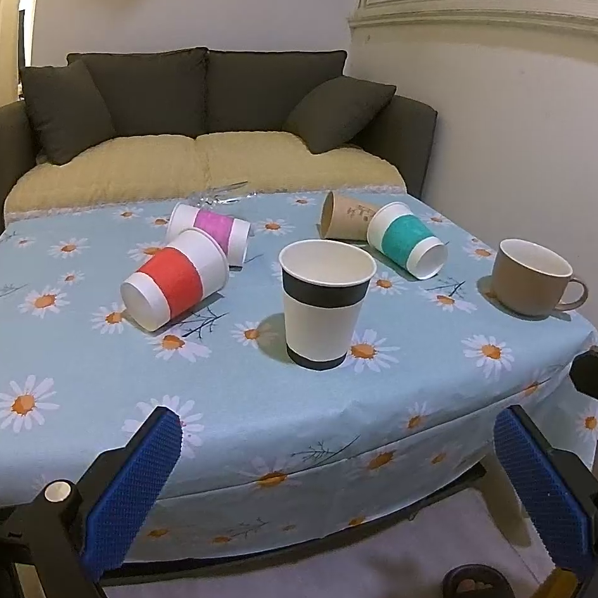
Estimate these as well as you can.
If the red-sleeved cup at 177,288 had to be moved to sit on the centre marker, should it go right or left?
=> Right.
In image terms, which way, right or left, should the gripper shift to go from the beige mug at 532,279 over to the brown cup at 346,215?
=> Left.
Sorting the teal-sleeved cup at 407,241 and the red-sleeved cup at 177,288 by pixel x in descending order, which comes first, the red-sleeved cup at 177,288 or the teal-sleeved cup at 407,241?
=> The teal-sleeved cup.
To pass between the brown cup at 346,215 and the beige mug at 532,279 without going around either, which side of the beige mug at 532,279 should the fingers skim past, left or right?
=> Left.
